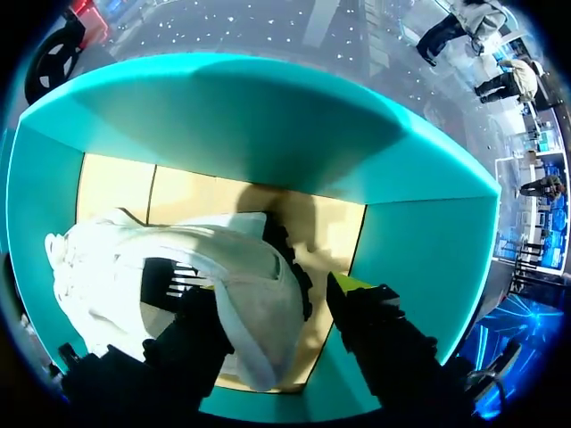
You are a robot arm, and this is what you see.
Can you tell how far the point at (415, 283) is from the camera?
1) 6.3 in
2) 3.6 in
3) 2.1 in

2) 3.6 in

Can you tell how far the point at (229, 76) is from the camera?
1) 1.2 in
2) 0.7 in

1) 1.2 in

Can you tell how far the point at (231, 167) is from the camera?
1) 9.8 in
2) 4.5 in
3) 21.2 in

2) 4.5 in

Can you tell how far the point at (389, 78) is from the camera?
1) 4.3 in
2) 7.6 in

2) 7.6 in

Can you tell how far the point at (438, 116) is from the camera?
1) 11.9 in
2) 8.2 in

2) 8.2 in

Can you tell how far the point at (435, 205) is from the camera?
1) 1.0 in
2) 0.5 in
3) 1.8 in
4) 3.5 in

4) 3.5 in

